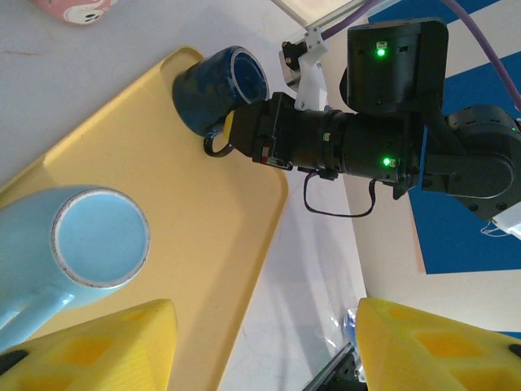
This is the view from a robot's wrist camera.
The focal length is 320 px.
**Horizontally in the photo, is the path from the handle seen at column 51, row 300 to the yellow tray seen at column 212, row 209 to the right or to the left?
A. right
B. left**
A

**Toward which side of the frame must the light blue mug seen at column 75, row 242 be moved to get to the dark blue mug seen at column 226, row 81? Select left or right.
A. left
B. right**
B

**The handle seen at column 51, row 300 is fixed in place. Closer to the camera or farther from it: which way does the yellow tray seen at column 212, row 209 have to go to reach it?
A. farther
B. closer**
B

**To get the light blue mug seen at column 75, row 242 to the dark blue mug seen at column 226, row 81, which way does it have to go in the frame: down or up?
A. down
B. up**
B

